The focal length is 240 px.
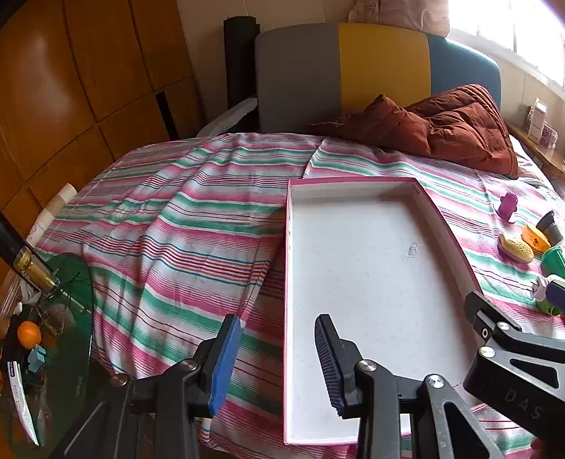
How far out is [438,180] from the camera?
353 mm

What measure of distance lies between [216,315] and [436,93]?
1.059 meters

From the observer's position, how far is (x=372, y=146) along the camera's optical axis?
1.466 feet

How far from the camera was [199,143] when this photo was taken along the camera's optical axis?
57.1 centimetres

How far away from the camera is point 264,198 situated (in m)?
0.350

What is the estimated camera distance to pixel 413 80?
70.4 centimetres

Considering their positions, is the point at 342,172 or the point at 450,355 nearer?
the point at 450,355

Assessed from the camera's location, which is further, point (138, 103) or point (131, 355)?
point (138, 103)

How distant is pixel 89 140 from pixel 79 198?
0.301 meters

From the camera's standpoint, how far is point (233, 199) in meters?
0.360

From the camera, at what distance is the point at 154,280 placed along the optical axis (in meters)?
0.249

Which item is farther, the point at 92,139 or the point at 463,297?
the point at 92,139

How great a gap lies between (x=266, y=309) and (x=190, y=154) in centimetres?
43.1

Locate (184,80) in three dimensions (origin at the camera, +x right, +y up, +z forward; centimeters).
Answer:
(-55.7, 89.0, 110.4)

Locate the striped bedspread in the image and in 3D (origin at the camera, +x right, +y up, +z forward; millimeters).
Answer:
(174,226), at (-161, 7, 332)

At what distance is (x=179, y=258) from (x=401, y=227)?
0.283 metres

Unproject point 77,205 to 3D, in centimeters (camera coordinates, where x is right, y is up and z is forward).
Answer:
(-59.8, 9.4, 50.2)

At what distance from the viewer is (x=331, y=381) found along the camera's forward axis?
7.4 cm
